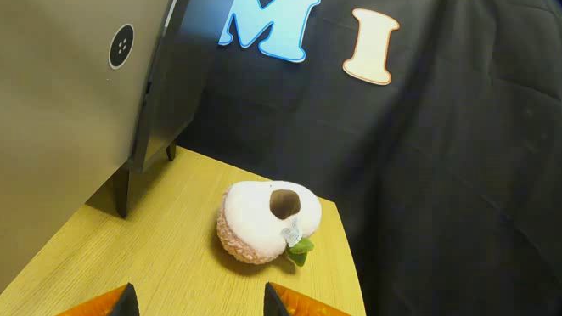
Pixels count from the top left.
- am i right that the spot at column 395, row 240 is further from camera than the spot at column 294, row 239
True or false?
- True.
- What distance is there between the spot at column 294, row 239 and the spot at column 414, row 149?
- About 61.3cm.
- Tell me which of the spot at column 416, row 123 and the spot at column 175, row 212 is more distant from the lens.
- The spot at column 416, row 123.
- The spot at column 414, row 149 closer than 42cm to the lens? True or false?
- False.
- At what distance from the camera does the spot at column 295, row 21 appear?
- 74.3cm, roughly.
- Looking at this photo, what's the depth of the spot at column 386, row 101?
- It's roughly 83.4cm from the lens.
- Measure the spot at column 395, row 240 to the spot at column 175, row 212, straight line.
- The distance is about 66.2cm.
- Say how far the spot at column 295, row 21 is from the spot at column 416, row 123.
- They're about 52.5cm apart.
